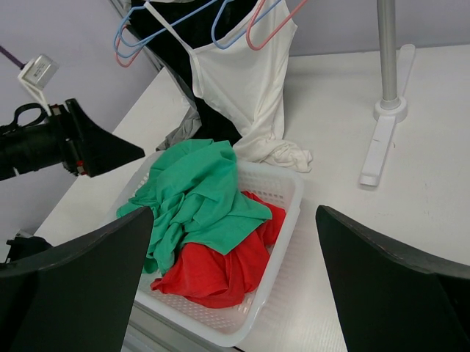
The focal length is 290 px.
(1) Is the white basket seen at (277, 186) further left than the gripper is?
Solution: no
(2) If the gripper moves 20 inches in the direction it points, is it still short of the green cloth seen at (192, 193), or not?
Solution: no
(3) fingertips to the white basket seen at (277, 186), forward component along the tool axis only? Round it.
Solution: about 8 inches
(4) Is the green cloth seen at (192, 193) to your left, gripper-wise?
Solution: yes
